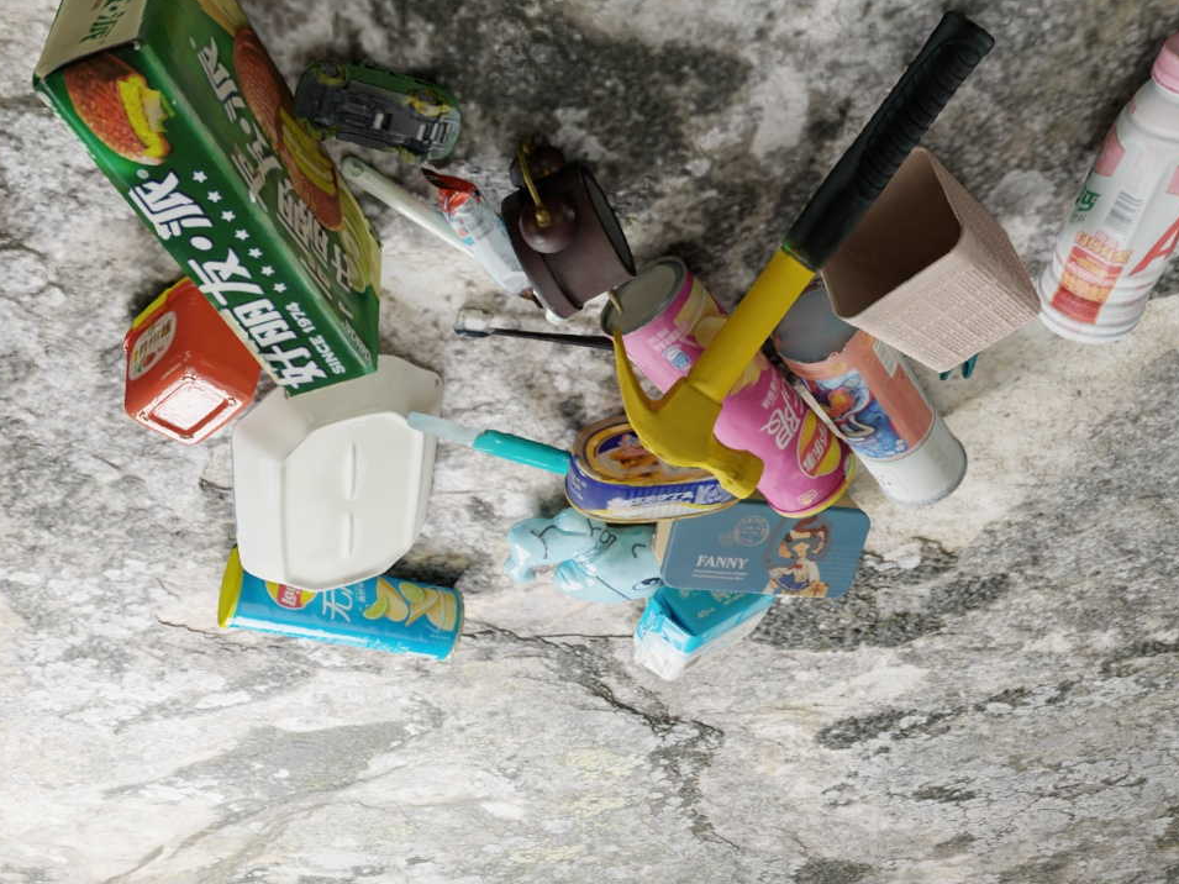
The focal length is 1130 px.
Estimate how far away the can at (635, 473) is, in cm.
86.9
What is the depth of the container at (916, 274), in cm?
71.5
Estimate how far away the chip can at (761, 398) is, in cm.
78.0
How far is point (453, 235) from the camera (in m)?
0.709
